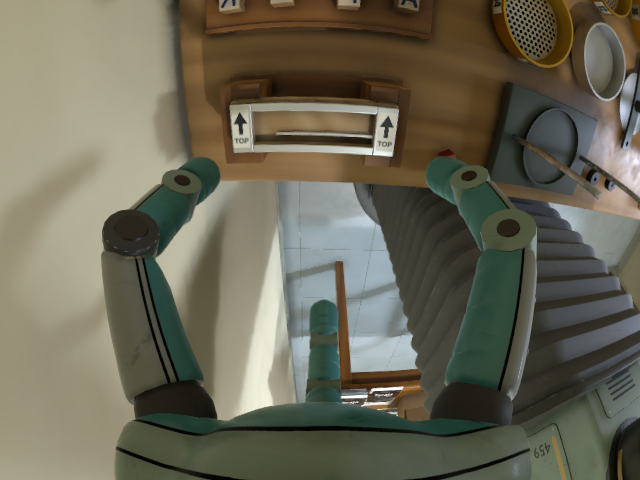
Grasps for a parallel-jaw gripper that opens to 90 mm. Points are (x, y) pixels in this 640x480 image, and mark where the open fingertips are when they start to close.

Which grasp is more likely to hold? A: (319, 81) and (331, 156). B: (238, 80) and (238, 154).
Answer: A

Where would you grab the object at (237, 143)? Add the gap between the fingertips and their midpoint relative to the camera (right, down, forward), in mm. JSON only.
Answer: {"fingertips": [[313, 152], [315, 85]], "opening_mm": 70, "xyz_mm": [-6, -116, 250]}

